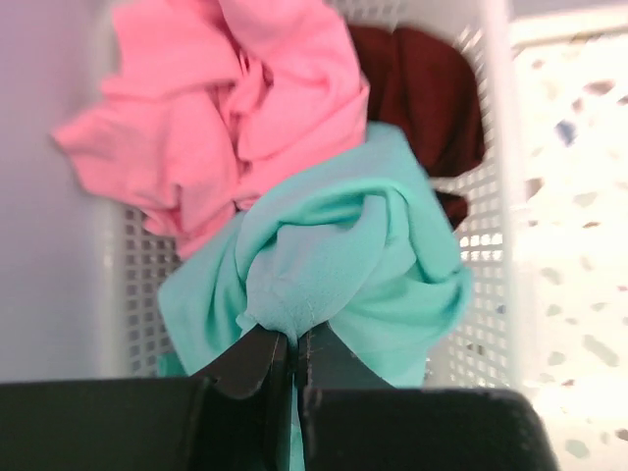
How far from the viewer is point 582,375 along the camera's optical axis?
295 mm

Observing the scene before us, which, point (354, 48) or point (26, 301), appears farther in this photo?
point (354, 48)

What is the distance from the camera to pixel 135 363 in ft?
0.846

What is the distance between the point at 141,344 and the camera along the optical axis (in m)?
0.262

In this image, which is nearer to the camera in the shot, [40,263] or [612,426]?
[40,263]

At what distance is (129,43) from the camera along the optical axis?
0.226 meters

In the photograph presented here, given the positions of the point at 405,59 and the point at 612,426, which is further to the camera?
the point at 612,426

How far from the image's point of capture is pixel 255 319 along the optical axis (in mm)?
107

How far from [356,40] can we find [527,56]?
150mm

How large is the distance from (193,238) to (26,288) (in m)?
0.101

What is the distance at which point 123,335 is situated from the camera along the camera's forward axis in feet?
0.810

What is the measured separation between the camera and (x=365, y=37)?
0.262 m

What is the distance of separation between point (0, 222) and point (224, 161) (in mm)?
123

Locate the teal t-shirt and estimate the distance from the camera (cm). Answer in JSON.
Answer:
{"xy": [334, 265], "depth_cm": 12.2}

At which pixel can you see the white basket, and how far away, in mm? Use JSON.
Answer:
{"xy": [495, 246], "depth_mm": 226}

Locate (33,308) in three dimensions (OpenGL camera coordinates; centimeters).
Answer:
(-15.1, -3.7, -19.9)

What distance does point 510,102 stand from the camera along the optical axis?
21.2cm

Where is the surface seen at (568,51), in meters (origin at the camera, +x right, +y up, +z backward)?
(0.199, 0.150, -0.303)

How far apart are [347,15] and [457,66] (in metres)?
0.089
